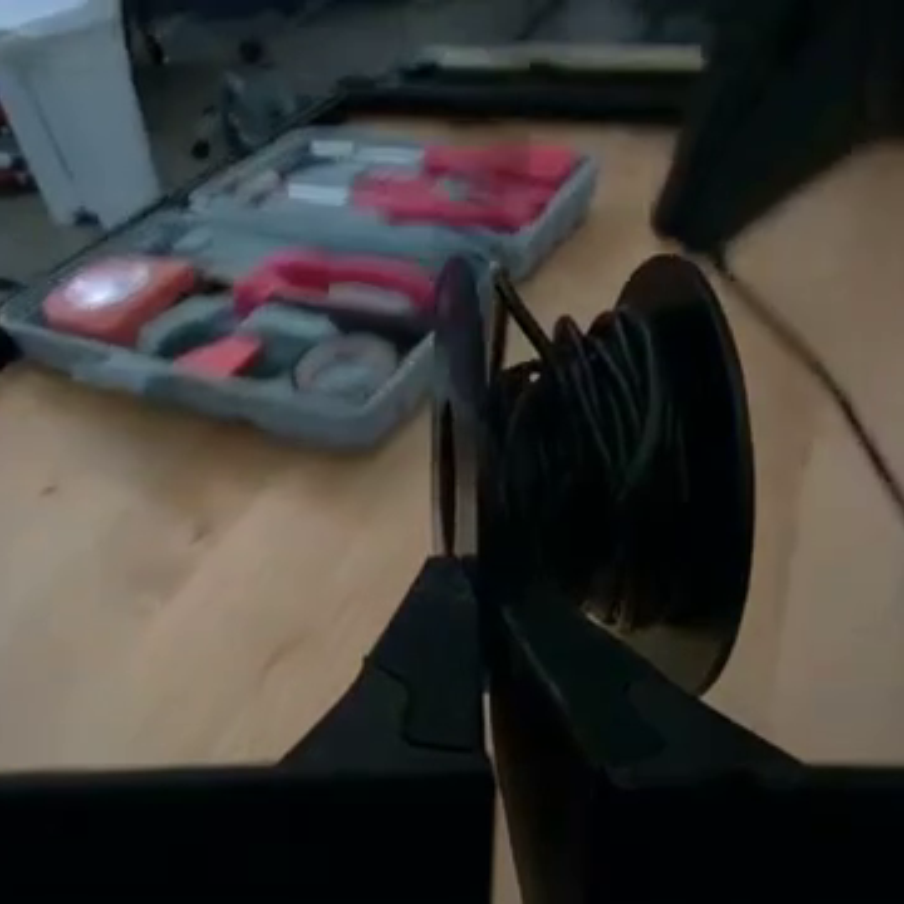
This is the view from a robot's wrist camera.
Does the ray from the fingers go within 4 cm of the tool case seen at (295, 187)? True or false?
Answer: False.
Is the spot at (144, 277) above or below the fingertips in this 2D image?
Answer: Above.
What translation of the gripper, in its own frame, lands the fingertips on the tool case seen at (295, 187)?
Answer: 7.8 cm to the left, 4.3 cm up, 38.3 cm forward.
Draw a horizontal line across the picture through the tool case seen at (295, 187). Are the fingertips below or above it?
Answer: Below.
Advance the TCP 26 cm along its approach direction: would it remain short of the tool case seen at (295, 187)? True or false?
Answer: True.
